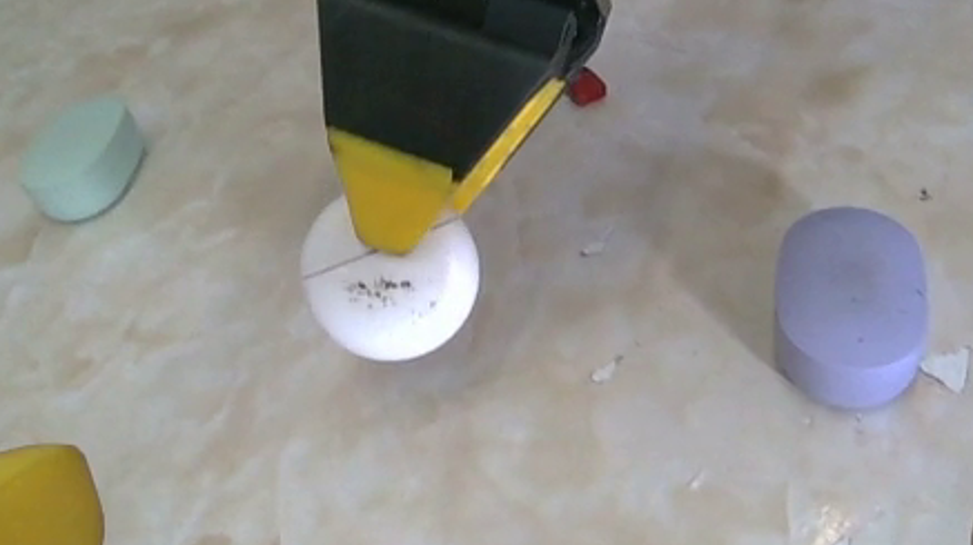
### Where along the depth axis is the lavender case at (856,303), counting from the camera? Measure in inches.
Roughly 9.3 in from the viewpoint.

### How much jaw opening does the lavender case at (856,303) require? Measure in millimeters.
40 mm

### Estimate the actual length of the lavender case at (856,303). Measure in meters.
It's about 0.058 m long.

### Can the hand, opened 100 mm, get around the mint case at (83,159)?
yes

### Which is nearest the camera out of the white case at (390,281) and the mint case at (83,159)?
The white case.

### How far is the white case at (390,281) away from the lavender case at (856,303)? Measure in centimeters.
Roughly 12.6 cm.

